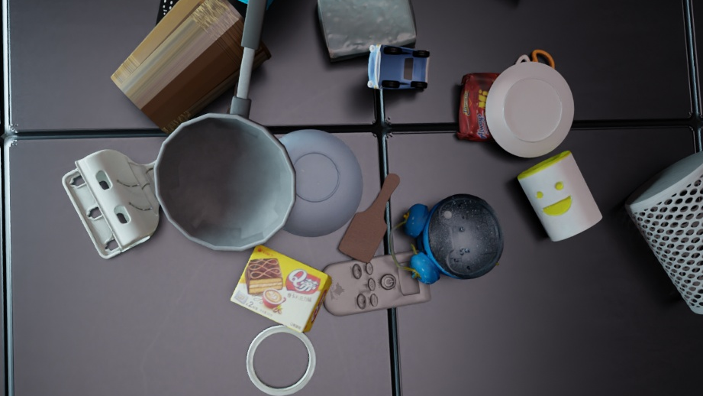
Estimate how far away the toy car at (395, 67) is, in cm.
94.8
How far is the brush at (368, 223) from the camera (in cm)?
98.1
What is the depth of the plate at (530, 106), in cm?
99.2
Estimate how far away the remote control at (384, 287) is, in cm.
97.3
